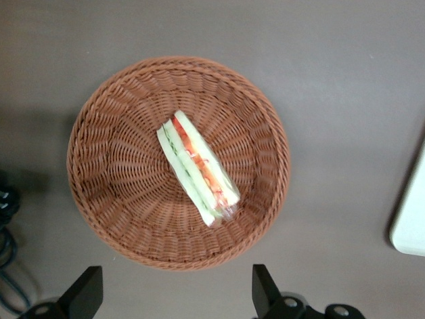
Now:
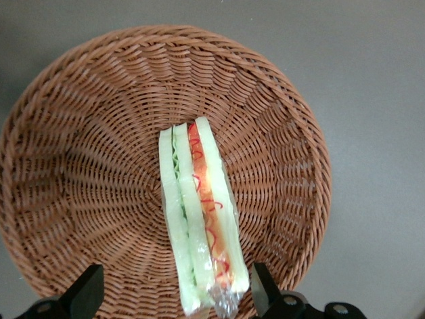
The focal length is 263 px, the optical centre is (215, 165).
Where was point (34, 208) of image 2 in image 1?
[103, 209]
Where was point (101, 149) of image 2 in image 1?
[126, 157]
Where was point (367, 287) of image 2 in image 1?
[351, 180]
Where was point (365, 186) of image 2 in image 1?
[317, 108]
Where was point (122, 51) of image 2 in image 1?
[112, 92]
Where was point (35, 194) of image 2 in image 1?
[100, 201]
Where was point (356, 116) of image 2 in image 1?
[289, 61]
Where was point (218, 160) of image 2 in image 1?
[197, 134]
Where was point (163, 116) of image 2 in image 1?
[155, 120]
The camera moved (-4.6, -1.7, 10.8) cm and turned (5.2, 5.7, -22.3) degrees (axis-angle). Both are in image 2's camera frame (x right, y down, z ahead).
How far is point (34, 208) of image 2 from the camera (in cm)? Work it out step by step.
Same point in image 1: (103, 209)
Lens distortion: small
Corrected for the turn = (103, 209) rotated by (-5.2, -5.7, 22.3) degrees = (56, 182)
Disparity in y = 182 - 208 = -26 px
Pixels from centre = 182 - 165 = 17 px
Depth = (focal length * move down - pixels from centre * move ahead) / disparity = (263 * (-1.7) - 17 * 10.8) / (-26) = (-447.1 - 183.6) / (-26) = -630.7 / (-26) = 24.3 cm
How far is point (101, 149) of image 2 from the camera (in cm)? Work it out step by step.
Same point in image 1: (126, 157)
Lens distortion: small
Corrected for the turn = (126, 157) rotated by (-5.2, -5.7, 22.3) degrees = (102, 141)
Disparity in y = 141 - 149 = -8 px, too small to triangulate
Depth ~ 25.6 cm
